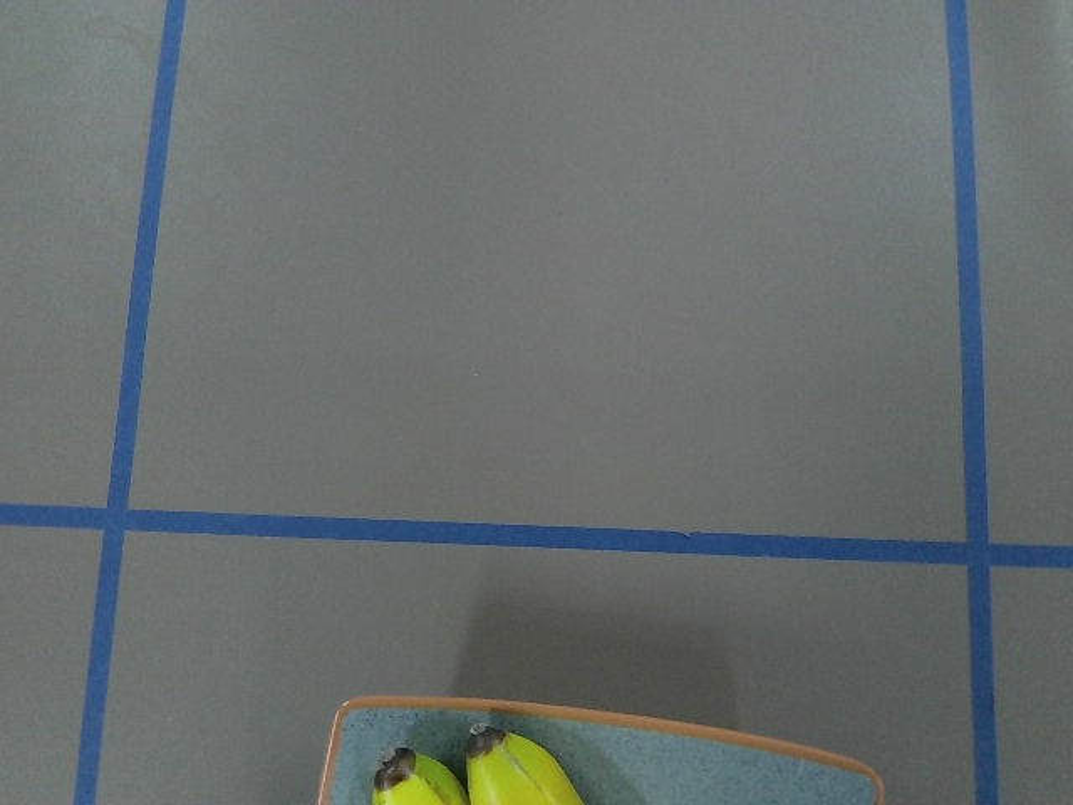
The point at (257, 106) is 0.000 meters above the work surface.
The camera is 0.372 meters above the work surface.
